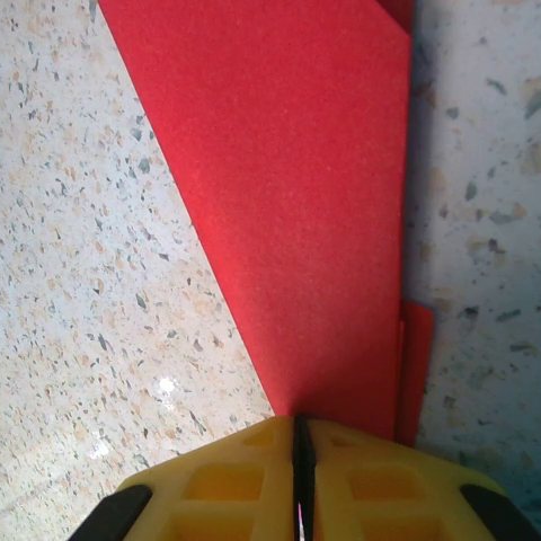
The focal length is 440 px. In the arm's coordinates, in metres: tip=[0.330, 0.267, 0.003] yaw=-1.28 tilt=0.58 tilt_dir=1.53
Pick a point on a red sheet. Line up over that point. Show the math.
Red sheet: pixel (276, 100)
Spot straight below the gripper: (305, 438)
Offset right in the image ~ -0.004 m
Offset up in the image ~ 0.067 m
Image right, in the arm's axes = (cos(yaw), sin(yaw)) = (cos(-1.28), sin(-1.28)) = (0.287, -0.958)
Image up, in the arm's axes = (-sin(yaw), cos(yaw)) = (0.958, 0.287)
Move = offset right * image right + offset up * image up = -0.004 * (0.287, -0.958) + 0.067 * (0.958, 0.287) = (0.063, 0.023) m
Target = tip + move = (0.330, 0.267) + (0.063, 0.023) = (0.393, 0.290) m
Distance to move = sqrt(0.063**2 + 0.023**2) = 0.067 m
Already lined up (within 0.02 m)? 0.067 >= 0.02, so no
